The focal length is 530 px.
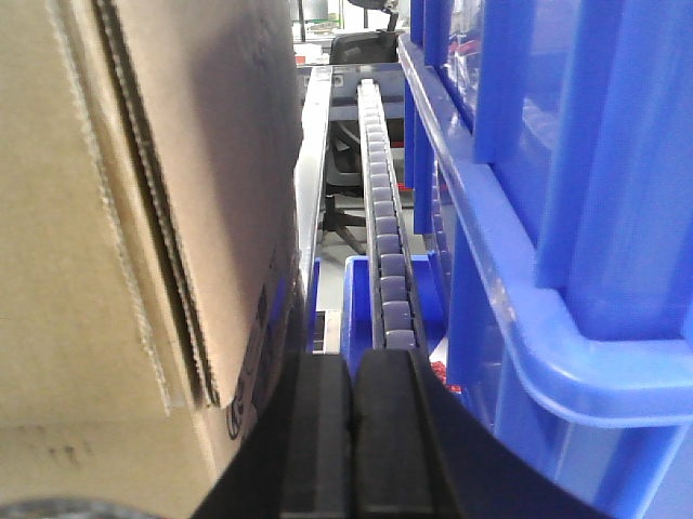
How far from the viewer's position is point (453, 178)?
0.272m

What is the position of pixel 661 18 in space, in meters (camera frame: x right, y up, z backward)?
(0.075, 0.052, -0.128)

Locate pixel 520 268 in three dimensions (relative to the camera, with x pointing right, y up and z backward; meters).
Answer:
(0.060, -0.010, -0.184)

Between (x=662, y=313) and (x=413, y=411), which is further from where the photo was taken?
(x=662, y=313)

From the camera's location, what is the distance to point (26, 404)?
0.168m

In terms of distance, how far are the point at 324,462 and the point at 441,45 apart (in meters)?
0.410

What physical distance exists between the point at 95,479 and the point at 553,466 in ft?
0.542

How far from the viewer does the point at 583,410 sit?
0.488 ft

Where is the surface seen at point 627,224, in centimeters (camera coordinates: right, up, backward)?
(7.9, 0.4, -15.1)

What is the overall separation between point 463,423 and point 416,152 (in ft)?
1.592

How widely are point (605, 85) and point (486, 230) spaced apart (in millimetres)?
75

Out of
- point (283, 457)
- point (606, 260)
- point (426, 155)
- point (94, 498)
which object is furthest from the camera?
point (426, 155)

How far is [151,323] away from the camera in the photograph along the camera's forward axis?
6.13 inches

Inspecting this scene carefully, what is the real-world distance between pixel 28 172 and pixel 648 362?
17.1 centimetres

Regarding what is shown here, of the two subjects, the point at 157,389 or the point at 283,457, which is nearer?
the point at 283,457

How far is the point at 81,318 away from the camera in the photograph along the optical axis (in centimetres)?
15.2

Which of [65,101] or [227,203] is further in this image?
[227,203]

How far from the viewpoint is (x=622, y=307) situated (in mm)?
158

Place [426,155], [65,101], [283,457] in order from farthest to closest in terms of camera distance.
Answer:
[426,155]
[65,101]
[283,457]

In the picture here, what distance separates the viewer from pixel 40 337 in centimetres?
15.5

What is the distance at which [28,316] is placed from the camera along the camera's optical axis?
0.500 feet

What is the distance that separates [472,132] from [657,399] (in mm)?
179

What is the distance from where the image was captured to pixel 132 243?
0.475 ft
